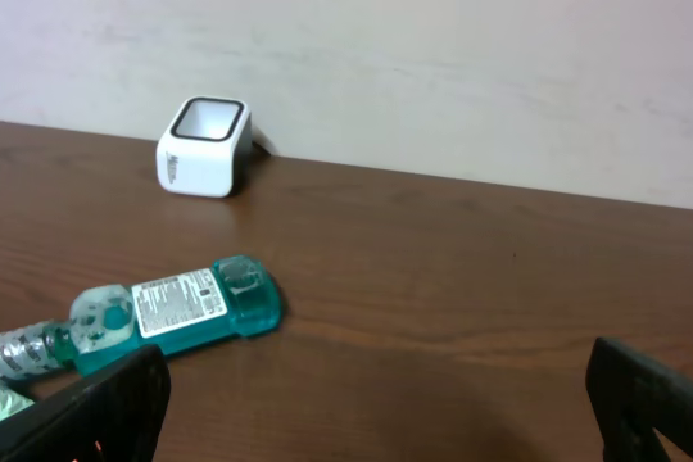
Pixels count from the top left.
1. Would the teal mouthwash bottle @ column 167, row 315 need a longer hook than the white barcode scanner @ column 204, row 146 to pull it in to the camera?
no
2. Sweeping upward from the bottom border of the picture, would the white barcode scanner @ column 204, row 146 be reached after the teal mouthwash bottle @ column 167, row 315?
yes
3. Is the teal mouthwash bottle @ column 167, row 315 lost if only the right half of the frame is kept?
yes
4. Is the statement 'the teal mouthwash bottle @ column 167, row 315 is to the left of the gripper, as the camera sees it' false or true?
true
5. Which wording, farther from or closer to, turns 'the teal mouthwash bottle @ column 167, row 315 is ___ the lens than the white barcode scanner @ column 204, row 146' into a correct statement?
closer to
